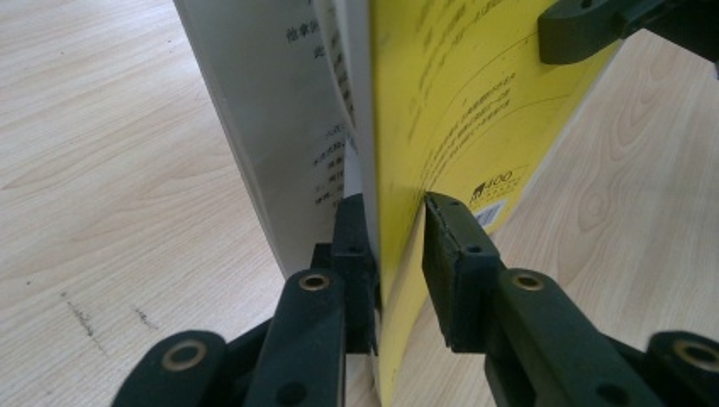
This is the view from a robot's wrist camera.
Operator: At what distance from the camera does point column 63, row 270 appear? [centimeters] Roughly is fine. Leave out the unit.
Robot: 19
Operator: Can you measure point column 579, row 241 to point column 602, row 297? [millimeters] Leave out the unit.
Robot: 42
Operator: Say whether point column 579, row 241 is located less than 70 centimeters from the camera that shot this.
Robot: yes
